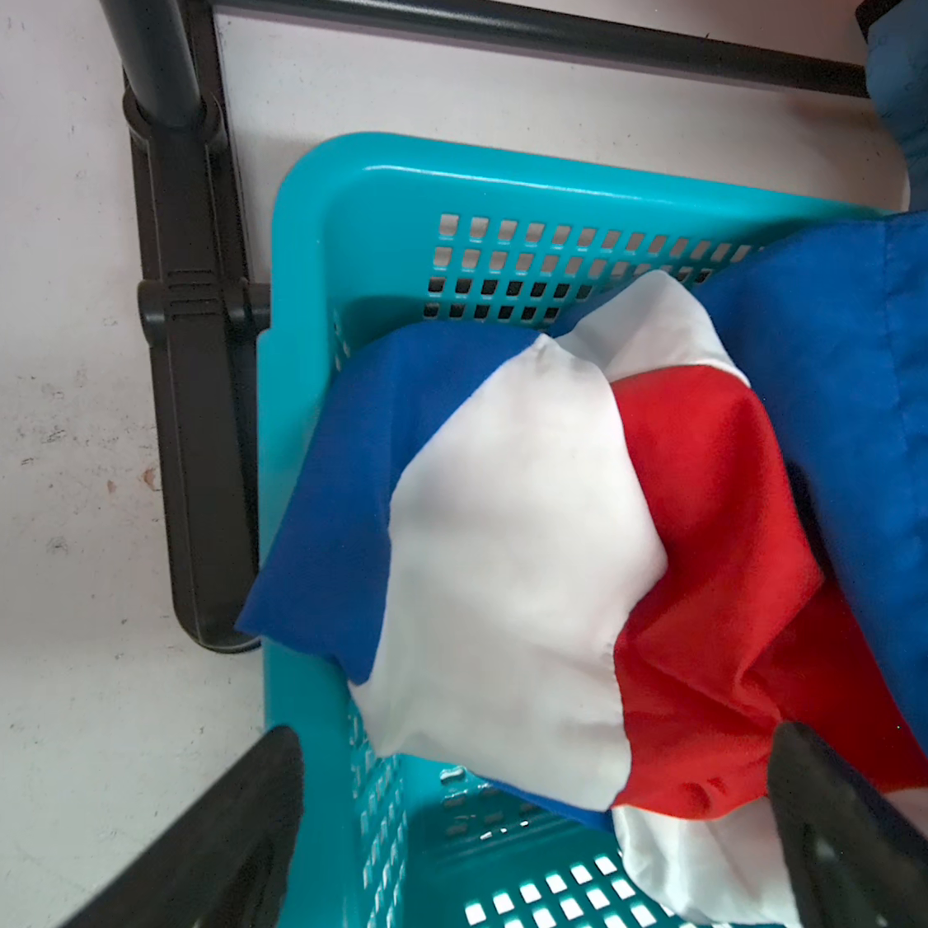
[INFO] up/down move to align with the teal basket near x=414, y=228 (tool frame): up: 6 centimeters
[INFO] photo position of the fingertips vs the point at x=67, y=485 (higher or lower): lower
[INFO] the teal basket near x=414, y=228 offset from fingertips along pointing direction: 14 centimeters
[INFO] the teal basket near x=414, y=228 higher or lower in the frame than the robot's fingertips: higher
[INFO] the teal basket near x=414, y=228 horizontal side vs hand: left
